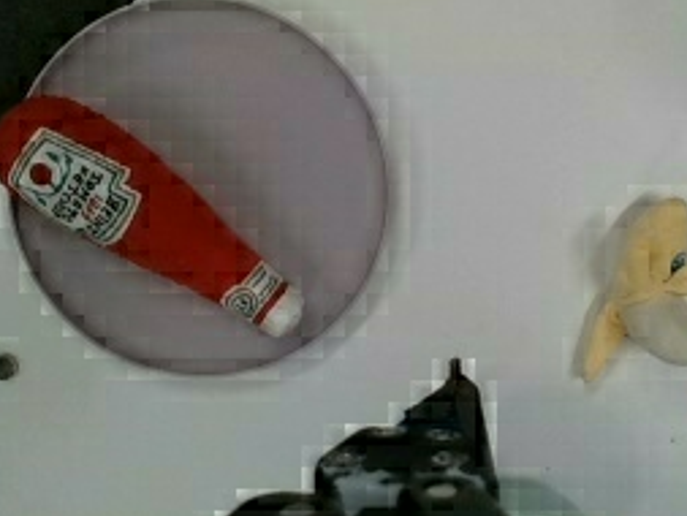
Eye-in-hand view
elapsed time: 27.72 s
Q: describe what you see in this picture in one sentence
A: a red plush ketchup bottle lies on a round greyish plate on a white surface, with a yellow plush toy at the right edge and a black gripper at the bottom.
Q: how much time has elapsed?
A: 27.72 s
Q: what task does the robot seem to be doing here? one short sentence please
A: it seems to be moving soft toys on or around a round plate.
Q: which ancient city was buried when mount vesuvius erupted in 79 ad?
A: pompeii
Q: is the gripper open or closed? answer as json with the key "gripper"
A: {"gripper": "closed"}
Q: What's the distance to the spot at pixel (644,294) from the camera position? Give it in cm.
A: ~54.6 centimeters
